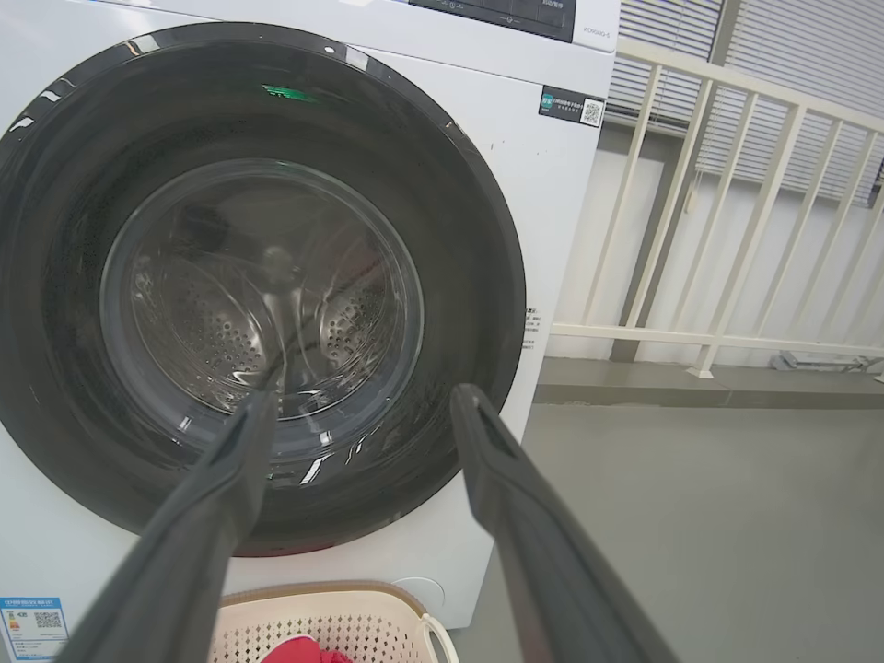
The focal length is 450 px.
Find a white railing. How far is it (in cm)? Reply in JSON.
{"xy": [843, 334], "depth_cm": 187.3}
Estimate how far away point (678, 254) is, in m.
1.662
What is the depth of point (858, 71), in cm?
149.3
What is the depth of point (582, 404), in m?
1.533
